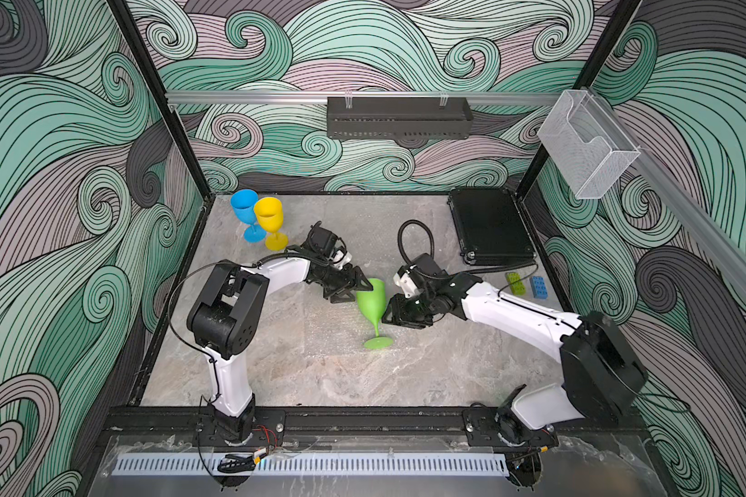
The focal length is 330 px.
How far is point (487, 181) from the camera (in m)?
1.257
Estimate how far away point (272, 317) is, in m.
0.928
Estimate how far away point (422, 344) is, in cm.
87.9
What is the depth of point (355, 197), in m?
1.241
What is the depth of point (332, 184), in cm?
125.5
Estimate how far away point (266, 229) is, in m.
1.014
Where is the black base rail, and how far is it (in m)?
(376, 420), 0.764 m
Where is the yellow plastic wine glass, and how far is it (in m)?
(268, 210), 1.020 m
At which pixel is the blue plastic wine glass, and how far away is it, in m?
(244, 201), 0.992 m
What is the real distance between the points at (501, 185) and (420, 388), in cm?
82.0
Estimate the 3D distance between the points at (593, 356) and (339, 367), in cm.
56.8
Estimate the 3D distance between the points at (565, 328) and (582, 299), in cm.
62.4
